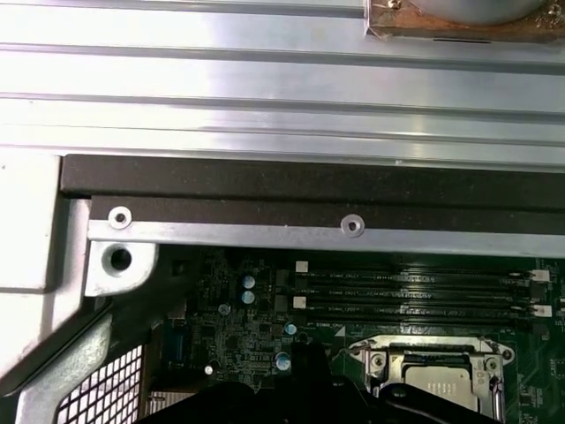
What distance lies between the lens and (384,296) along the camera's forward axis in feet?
0.715

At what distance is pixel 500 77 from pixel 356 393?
0.873 feet

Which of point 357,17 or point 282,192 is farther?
point 357,17

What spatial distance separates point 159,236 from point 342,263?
16.1cm

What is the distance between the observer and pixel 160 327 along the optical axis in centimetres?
19.7

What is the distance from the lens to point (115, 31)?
265 mm

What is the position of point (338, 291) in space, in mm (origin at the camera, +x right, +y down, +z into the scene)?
(35, 46, 218)

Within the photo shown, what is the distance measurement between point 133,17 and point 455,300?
1.011 ft

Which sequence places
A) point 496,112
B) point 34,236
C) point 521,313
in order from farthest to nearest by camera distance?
point 496,112 > point 521,313 > point 34,236

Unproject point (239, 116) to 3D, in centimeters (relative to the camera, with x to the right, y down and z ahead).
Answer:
(-3.1, -7.4, 25.9)

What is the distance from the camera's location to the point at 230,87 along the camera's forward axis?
0.854 ft

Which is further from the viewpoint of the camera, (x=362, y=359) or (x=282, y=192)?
(x=362, y=359)

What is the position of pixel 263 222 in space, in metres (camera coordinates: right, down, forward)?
(-0.004, 0.001, 0.075)

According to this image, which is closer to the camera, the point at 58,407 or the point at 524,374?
the point at 58,407

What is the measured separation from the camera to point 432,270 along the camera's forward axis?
0.723 feet

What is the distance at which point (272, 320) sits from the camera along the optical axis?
21.7 cm

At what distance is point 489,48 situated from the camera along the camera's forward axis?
264 mm

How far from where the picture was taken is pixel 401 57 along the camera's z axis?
0.862 feet

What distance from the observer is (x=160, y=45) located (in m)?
0.264

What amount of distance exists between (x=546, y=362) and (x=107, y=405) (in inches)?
9.77

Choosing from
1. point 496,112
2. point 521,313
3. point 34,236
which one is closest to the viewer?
point 34,236

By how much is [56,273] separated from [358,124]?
0.743 feet

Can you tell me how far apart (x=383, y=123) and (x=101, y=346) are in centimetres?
23.3
